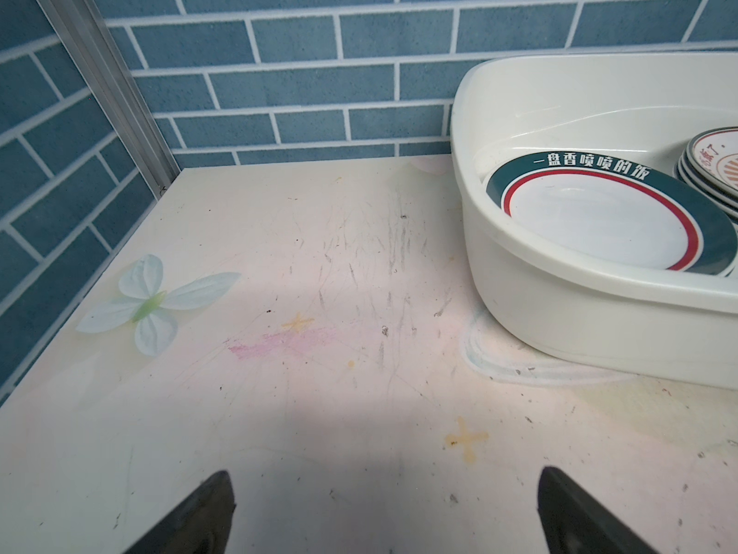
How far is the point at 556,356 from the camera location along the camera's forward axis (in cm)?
18.1

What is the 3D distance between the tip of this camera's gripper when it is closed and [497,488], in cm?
9.5

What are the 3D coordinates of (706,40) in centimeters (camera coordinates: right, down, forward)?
(37.0, -24.0, 34.5)

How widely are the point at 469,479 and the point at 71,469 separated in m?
0.222

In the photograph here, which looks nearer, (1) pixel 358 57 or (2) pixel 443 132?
(1) pixel 358 57

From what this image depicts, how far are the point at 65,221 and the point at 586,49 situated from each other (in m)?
0.580

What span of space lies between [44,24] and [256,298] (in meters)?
0.336

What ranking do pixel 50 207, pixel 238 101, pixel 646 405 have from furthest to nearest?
1. pixel 238 101
2. pixel 50 207
3. pixel 646 405

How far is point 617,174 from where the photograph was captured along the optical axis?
0.941ft

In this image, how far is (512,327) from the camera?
0.188 metres

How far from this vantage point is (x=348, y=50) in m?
0.360

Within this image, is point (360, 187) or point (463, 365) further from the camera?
point (360, 187)

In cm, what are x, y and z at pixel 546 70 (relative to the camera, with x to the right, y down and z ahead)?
(18.7, -20.0, 33.4)

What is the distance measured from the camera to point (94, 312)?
26.2 cm

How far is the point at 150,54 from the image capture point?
368mm

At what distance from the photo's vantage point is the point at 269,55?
365 mm

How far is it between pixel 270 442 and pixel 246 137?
1.215ft

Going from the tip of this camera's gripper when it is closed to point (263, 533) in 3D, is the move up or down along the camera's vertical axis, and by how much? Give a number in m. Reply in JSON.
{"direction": "down", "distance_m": 0.057}

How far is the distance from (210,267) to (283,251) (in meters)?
0.066

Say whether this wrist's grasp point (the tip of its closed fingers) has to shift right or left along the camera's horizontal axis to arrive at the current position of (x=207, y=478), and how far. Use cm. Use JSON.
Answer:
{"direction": "left", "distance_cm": 9.0}

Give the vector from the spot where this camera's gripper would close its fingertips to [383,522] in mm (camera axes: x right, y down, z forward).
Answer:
(4, 52, 52)

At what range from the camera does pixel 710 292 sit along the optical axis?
0.108 metres

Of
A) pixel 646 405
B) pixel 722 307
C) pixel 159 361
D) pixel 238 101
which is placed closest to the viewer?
pixel 722 307

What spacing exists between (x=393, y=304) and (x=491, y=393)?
9.3cm

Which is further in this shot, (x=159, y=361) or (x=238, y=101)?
(x=238, y=101)

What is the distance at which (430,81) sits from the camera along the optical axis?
1.238ft

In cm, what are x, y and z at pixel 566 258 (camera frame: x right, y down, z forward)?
(8.1, -0.6, 12.4)
